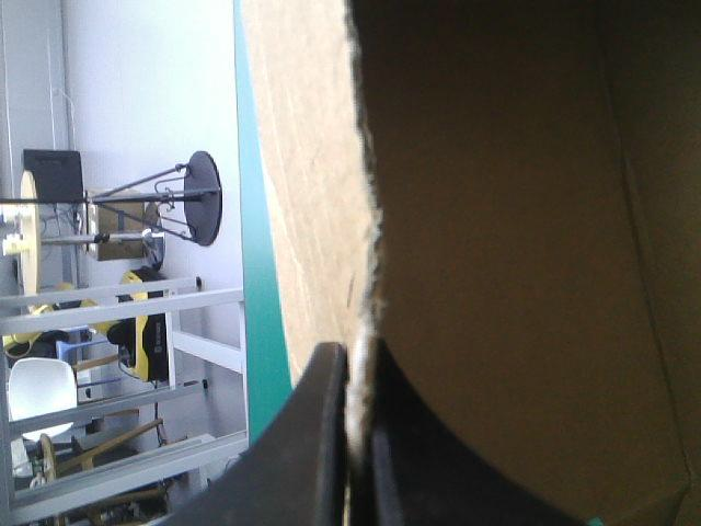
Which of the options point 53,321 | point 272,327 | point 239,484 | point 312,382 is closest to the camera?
point 239,484

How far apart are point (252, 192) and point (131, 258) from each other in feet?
11.412

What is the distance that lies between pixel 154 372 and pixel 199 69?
73.29 inches

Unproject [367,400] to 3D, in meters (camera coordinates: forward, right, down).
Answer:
(0.089, 0.004, 0.027)

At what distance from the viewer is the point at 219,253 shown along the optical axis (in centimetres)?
298.4

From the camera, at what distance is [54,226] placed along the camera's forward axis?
4045 millimetres

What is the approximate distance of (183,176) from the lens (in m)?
3.321

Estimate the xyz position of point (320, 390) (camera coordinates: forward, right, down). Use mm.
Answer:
(92, -4, 26)

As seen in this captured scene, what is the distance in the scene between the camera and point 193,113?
3.173 meters

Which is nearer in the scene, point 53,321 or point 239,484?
point 239,484

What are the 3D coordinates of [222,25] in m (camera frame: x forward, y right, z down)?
(2.836, -0.640, -1.095)

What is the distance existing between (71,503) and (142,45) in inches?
116.44

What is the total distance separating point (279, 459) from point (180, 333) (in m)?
3.053

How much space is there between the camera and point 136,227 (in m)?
3.710

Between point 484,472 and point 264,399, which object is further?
point 264,399

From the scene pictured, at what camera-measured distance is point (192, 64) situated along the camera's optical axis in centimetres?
315.8

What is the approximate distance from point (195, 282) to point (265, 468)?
3.287 m

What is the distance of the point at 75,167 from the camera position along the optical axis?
5200mm

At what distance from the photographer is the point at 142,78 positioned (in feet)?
12.374

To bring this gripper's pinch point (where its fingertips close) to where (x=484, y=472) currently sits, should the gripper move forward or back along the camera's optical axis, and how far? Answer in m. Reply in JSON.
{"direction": "back", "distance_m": 0.051}

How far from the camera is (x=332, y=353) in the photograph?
0.351ft

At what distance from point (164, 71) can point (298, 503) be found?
3754mm

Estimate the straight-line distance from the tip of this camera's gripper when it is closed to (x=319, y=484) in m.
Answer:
0.054

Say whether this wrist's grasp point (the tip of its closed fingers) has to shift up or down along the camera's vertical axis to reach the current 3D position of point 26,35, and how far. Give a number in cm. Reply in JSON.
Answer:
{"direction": "up", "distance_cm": 185.2}

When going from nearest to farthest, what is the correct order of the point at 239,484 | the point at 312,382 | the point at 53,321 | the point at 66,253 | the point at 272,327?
the point at 239,484
the point at 312,382
the point at 272,327
the point at 53,321
the point at 66,253

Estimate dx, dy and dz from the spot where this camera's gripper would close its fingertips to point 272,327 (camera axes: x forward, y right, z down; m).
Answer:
(0.445, -0.079, 0.064)

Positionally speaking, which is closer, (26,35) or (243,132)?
(243,132)
